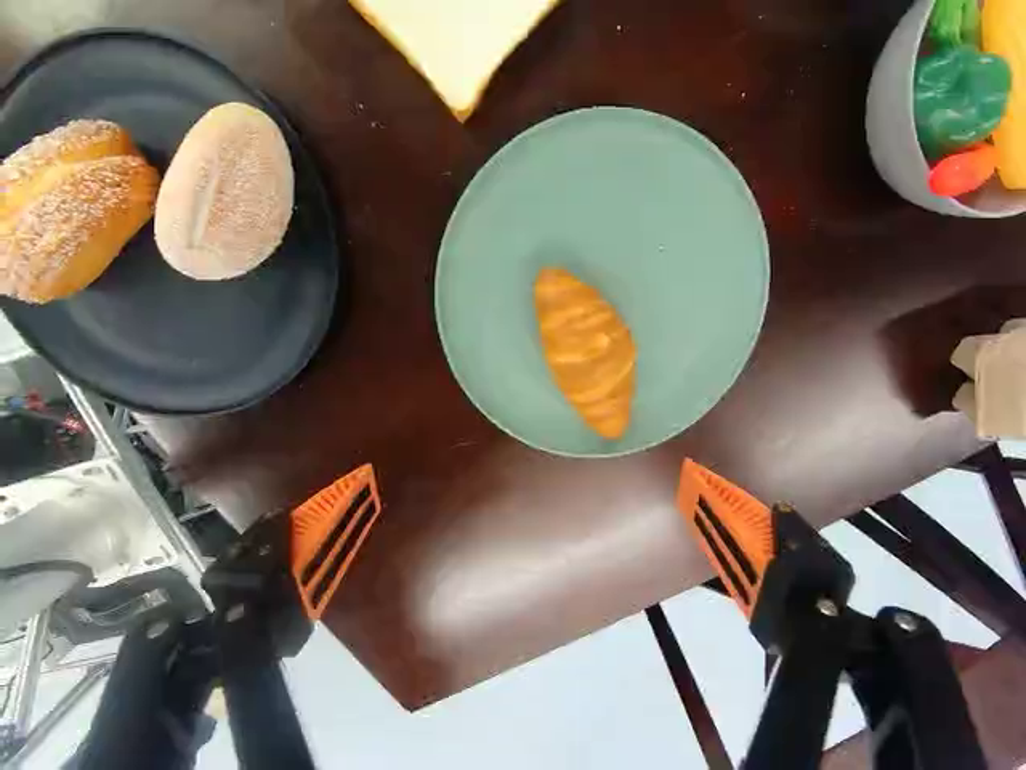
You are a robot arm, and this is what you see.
If the camera pans steadily, which direction, right or left, makes the green plate at [690, 241] drop out of view soonest?

left

To centre the dark plate at [209, 360] in the shot, which way should the camera pan, left or right?

left

